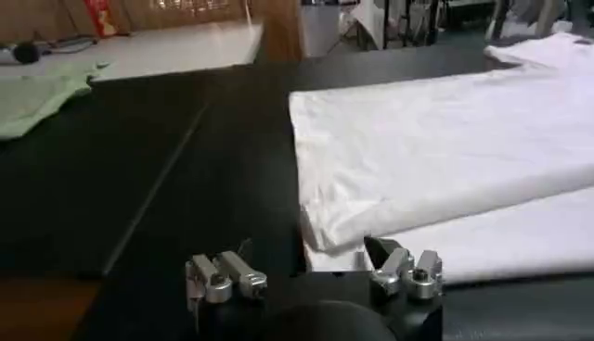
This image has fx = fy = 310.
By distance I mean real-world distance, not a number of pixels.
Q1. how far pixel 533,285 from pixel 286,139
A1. 279 millimeters

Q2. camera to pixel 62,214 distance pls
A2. 314 millimeters

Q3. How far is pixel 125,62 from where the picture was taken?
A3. 800 millimeters

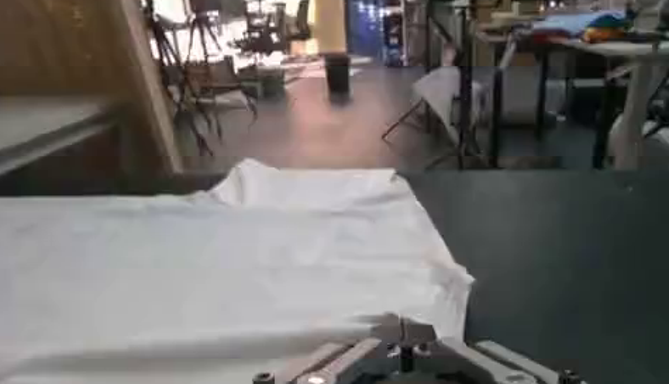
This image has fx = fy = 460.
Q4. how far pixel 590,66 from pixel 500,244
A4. 3710 millimeters

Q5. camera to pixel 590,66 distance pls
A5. 3401 millimeters

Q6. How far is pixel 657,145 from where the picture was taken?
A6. 2211 millimeters

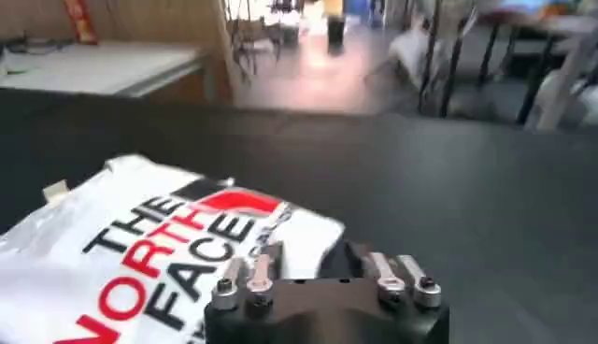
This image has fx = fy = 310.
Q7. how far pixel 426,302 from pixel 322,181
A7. 239 millimeters

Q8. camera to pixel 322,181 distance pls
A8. 356 millimeters

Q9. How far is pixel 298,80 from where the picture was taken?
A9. 3289 millimeters

